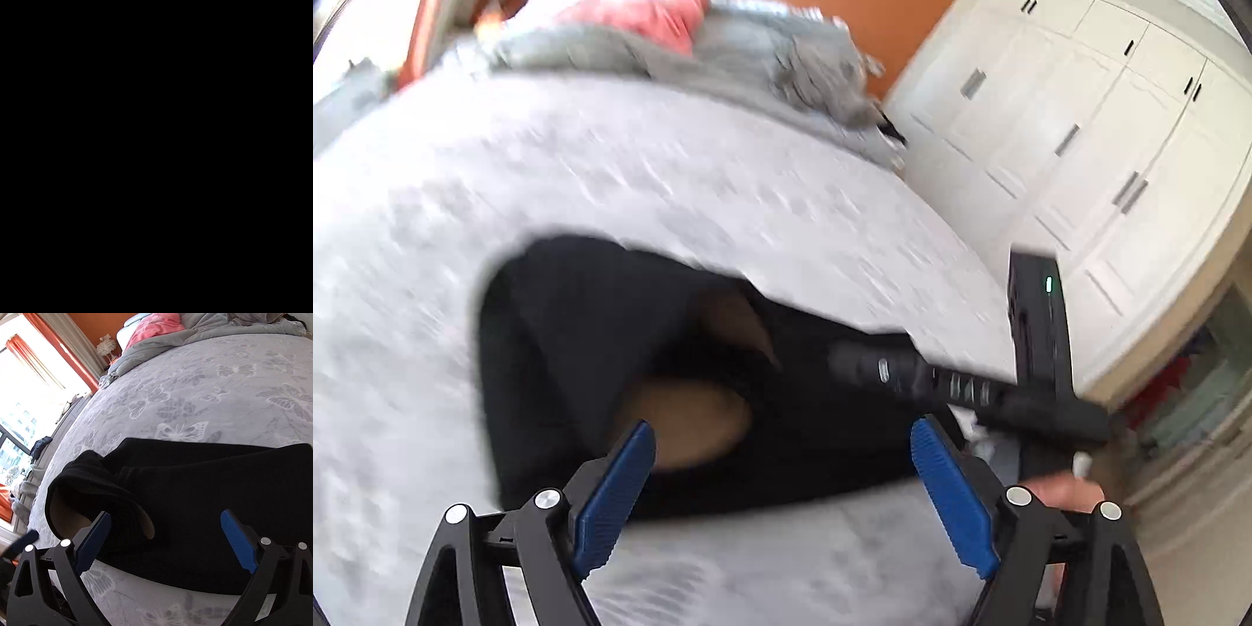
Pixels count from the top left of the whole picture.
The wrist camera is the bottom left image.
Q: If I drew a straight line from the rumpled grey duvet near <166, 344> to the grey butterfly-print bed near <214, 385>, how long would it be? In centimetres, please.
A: approximately 75.6 cm
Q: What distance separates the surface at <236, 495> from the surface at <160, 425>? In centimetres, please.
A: approximately 22.2 cm
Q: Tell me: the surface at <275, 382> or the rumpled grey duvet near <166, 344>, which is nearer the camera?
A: the surface at <275, 382>
